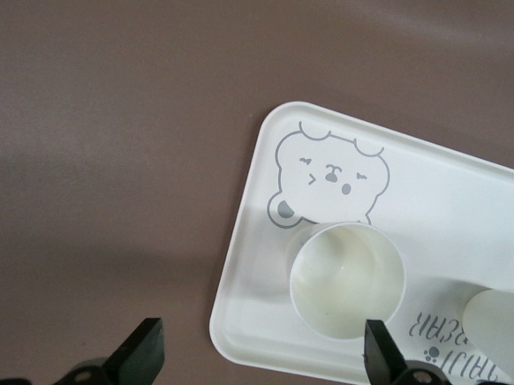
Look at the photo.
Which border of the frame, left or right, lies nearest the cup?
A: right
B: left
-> A: right
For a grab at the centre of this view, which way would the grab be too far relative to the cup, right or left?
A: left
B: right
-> A: left
